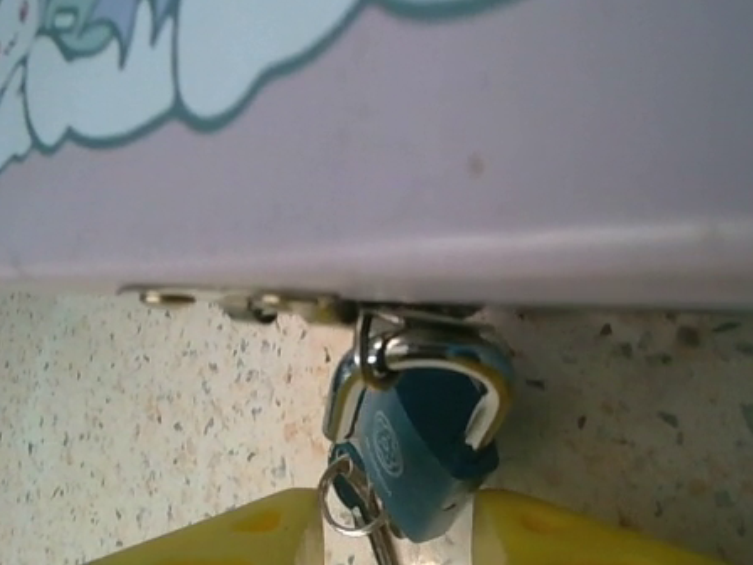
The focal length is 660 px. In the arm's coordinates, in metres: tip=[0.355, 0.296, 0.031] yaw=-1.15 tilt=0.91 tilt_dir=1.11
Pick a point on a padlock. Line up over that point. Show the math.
Padlock: pixel (419, 427)
Spot straight below the gripper: (397, 520)
Gap right in the image: about 0.012 m
Gap up in the image: about 0.013 m
Image right, in the arm's axes = (cos(yaw), sin(yaw)) = (cos(-1.15), sin(-1.15)) = (0.408, -0.913)
Image up, in the arm's axes = (-sin(yaw), cos(yaw)) = (0.913, 0.408)
Move = gap right * image right + gap up * image up = 0.012 * (0.408, -0.913) + 0.013 * (0.913, 0.408) = (0.017, -0.006) m
Goal = tip + move = (0.355, 0.296) + (0.017, -0.006) = (0.372, 0.290) m
Length of the move = sqrt(0.017^2 + (-0.006)^2) = 0.018 m
Lined up before the move (within 0.02 m)? 0.018 < 0.02, so yes
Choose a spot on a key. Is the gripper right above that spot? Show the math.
Key: pixel (379, 549)
Spot straight below the gripper: (397, 520)
Gap right in the image: about -0.019 m
Gap up in the image: about -0.009 m
Image right, in the arm's axes = (cos(yaw), sin(yaw)) = (cos(-1.15), sin(-1.15)) = (0.408, -0.913)
Image up, in the arm's axes = (-sin(yaw), cos(yaw)) = (0.913, 0.408)
Move = gap right * image right + gap up * image up = -0.019 * (0.408, -0.913) + (-0.009) * (0.913, 0.408) = (-0.016, 0.014) m
Goal = tip + move = (0.355, 0.296) + (-0.016, 0.014) = (0.339, 0.310) m
Length of the move = sqrt((-0.016)^2 + 0.014^2) = 0.021 m
Lined up (within 0.02 m)? 0.021 >= 0.02, so no
